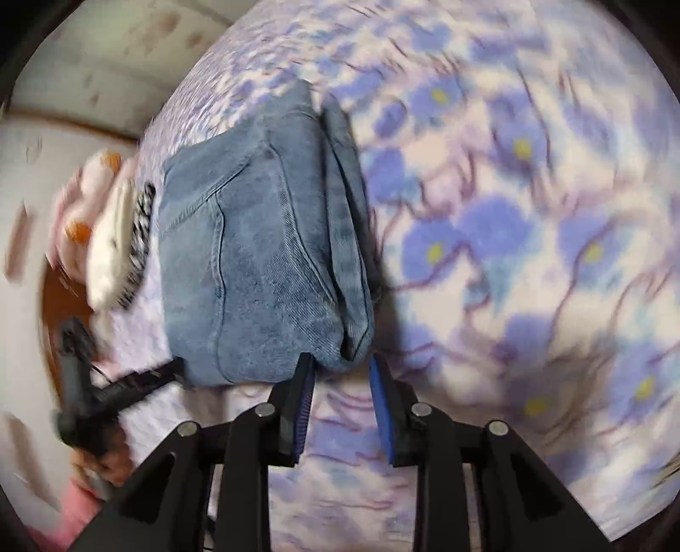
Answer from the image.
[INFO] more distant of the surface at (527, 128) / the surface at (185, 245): surface at (185, 245)
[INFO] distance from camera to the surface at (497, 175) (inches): 4.6
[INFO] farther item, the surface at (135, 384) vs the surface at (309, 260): surface at (135, 384)
